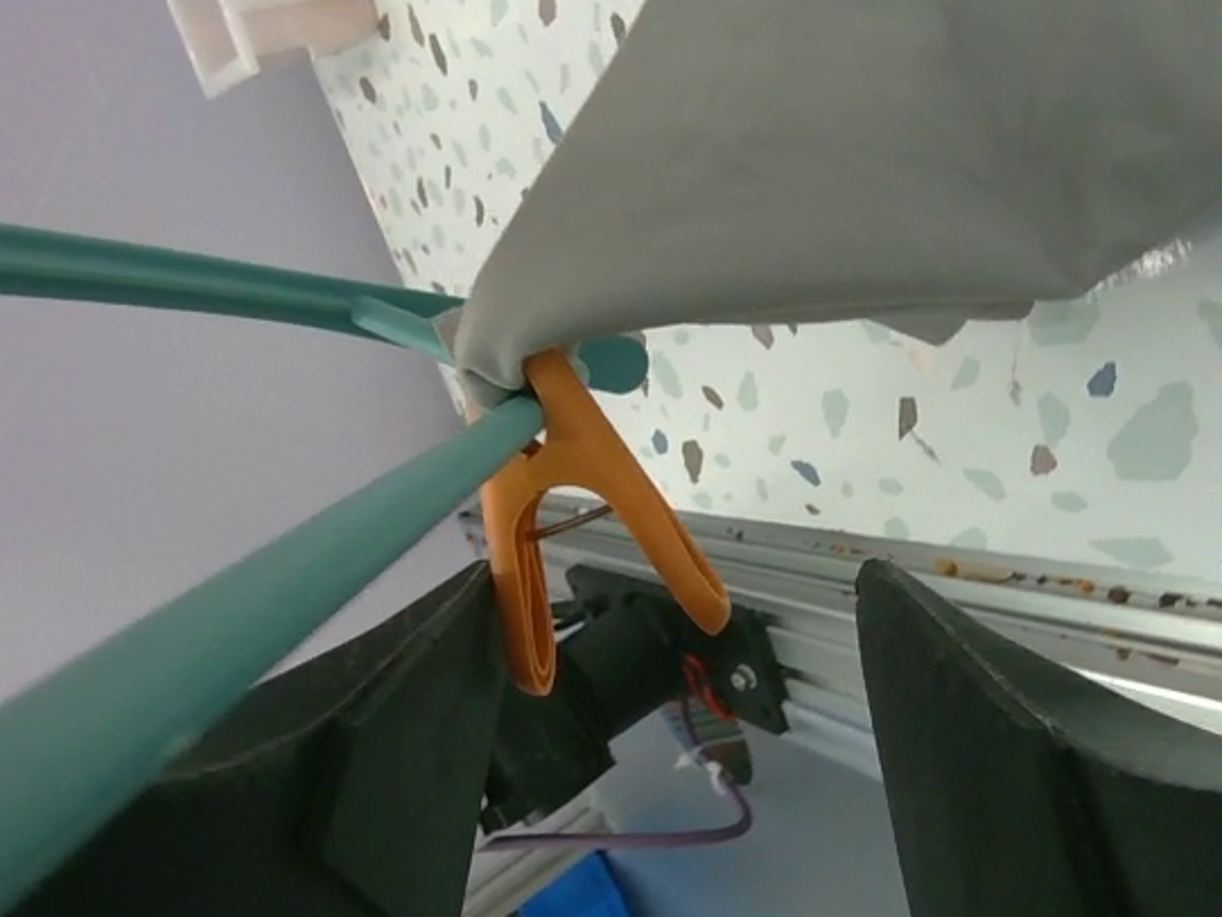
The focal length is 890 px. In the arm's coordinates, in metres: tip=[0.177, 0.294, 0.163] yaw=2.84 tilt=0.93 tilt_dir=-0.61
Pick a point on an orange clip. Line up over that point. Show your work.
Orange clip: pixel (579, 452)
Spot straight below the gripper: (1153, 331)
Offset right in the image ≈ 0.001 m
Offset up in the image ≈ 0.035 m, after correcting for the viewing angle (in raw pixels, the point is below the landing spot)
Image right, in the arm's axes = (cos(yaw), sin(yaw)) = (cos(2.84), sin(2.84)) = (-0.955, 0.297)
Image up, in the arm's axes = (-sin(yaw), cos(yaw)) = (-0.297, -0.955)
Move = offset right × image right + offset up × image up = 0.001 × (-0.955, 0.297) + 0.035 × (-0.297, -0.955) = (-0.011, -0.033) m
Goal = tip + move = (0.177, 0.294) + (-0.011, -0.033) = (0.166, 0.261) m
Distance to move = √((-0.011)² + (-0.033)²) = 0.035 m
Lined up before moving (within 0.02 m)? 0.035 ≥ 0.02, so no
